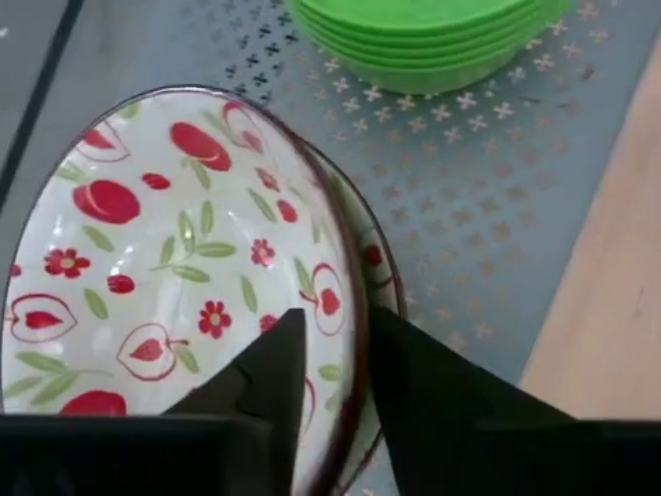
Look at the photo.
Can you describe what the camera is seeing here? Dark gripper fingers are at the edge of a white dish decorated with fruit, flowers and leaves, with another patterned dish partly hidden beneath it. Nearby is a stack of plastic dishes on a grey surface with rows of small cross-shaped marks. A light tan surface is visible along the right side.
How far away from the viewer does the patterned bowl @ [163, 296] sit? 0.152 m
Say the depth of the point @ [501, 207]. 0.184 m
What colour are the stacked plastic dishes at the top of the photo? They are bright green.
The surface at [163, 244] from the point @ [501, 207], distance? 0.132 m
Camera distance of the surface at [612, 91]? 0.182 m
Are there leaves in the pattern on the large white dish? Yes, there are leaves in its pattern.
